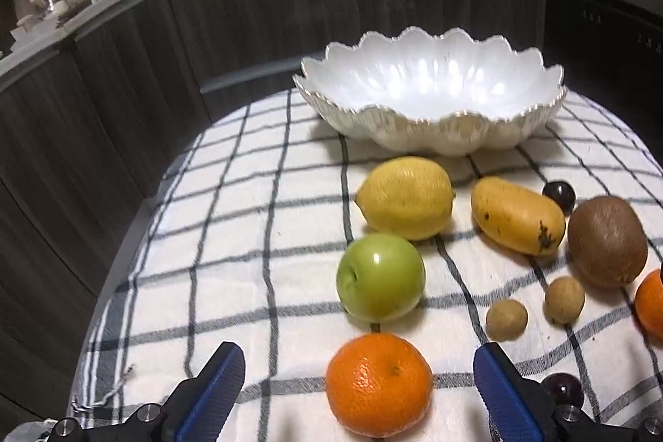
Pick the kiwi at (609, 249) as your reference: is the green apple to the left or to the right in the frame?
left

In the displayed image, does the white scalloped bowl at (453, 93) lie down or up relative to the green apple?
up

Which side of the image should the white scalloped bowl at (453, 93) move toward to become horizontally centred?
left

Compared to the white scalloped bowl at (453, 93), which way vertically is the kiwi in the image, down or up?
down

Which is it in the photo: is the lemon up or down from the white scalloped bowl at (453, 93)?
down

